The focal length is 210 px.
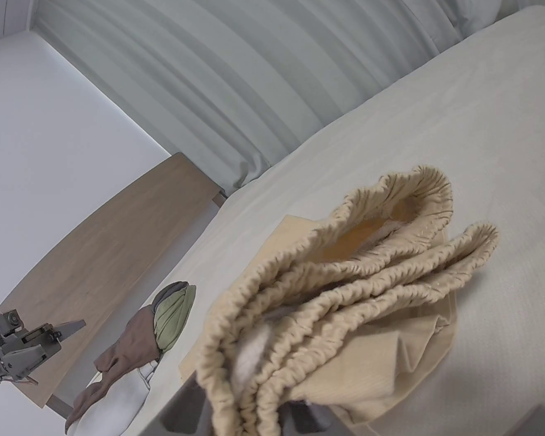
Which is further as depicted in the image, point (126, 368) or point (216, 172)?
point (216, 172)

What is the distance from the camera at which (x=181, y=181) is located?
1.222 m

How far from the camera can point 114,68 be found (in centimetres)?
99.2

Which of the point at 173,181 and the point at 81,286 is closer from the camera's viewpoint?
the point at 81,286

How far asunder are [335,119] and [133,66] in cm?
119.4

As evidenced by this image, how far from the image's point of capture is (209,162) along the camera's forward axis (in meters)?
1.267

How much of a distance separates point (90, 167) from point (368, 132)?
1302 mm

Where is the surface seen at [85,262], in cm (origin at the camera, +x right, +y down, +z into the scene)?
(-80.2, 17.7, 70.1)

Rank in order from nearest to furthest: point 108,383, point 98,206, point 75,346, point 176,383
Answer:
point 176,383 < point 108,383 < point 75,346 < point 98,206

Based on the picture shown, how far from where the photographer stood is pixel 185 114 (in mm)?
1128

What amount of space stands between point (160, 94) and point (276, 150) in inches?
30.19

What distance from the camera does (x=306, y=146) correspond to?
36.55 inches

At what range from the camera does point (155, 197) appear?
3.517 feet

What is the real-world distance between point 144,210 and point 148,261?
28.2 centimetres

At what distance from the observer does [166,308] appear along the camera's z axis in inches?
15.99

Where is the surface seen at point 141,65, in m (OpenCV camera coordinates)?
(-0.727, -0.926, 0.978)

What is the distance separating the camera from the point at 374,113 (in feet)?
1.919

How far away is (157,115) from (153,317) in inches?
47.98

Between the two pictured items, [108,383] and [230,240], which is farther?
[230,240]

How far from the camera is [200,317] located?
35.7cm

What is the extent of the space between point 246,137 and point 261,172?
221 millimetres

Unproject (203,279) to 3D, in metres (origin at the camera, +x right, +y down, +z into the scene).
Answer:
(-0.173, 0.154, 0.506)

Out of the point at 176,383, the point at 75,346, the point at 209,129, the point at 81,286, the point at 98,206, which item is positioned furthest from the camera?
the point at 209,129
